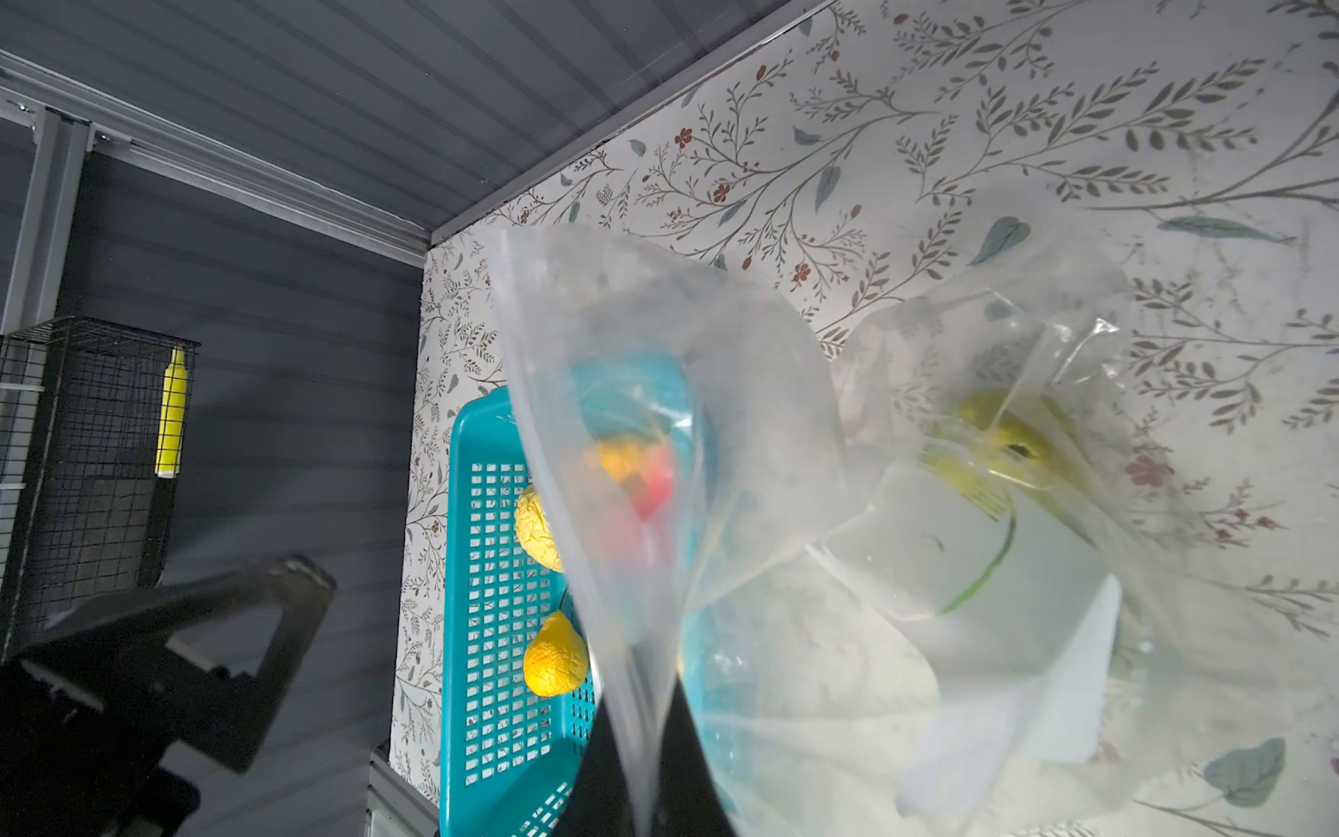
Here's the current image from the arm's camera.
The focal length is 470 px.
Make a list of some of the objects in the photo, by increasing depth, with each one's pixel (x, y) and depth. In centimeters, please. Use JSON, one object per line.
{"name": "yellow round fruit", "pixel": [556, 662], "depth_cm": 40.4}
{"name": "teal plastic basket", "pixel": [511, 756], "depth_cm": 41.8}
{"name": "yellow marker", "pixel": [175, 382], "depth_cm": 45.3}

